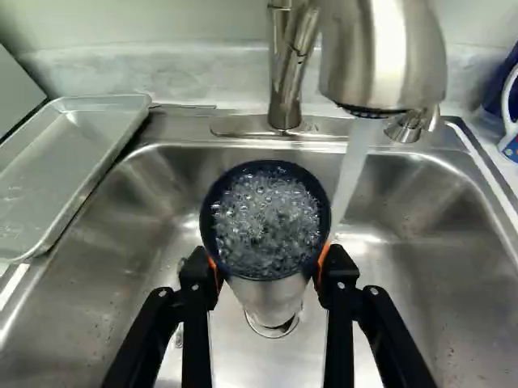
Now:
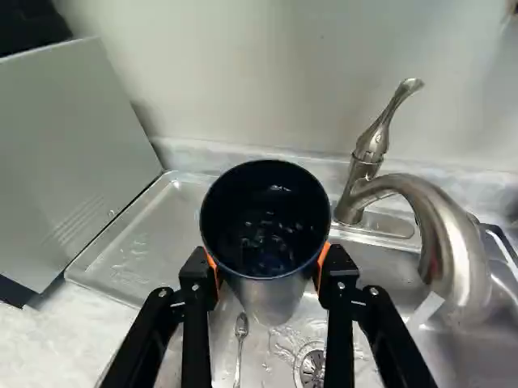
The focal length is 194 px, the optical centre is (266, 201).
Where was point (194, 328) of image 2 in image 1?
on the gripper
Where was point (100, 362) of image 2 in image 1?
out of view
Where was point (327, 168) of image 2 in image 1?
[256, 62]
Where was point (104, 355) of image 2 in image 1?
out of view
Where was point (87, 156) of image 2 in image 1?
out of view
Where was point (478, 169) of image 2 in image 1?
hidden
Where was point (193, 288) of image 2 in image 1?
on the gripper
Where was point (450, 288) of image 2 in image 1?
[368, 83]
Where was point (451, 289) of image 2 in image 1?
[370, 86]
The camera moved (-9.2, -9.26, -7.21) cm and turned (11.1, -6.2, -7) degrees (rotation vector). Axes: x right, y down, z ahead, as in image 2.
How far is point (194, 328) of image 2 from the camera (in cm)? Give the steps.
Same point in image 1: it moves with the camera, so can't triangulate
Depth ≈ 9.9 cm
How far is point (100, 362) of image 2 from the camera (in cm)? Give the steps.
Same point in image 1: out of view, so can't triangulate
Depth ≈ 27.8 cm
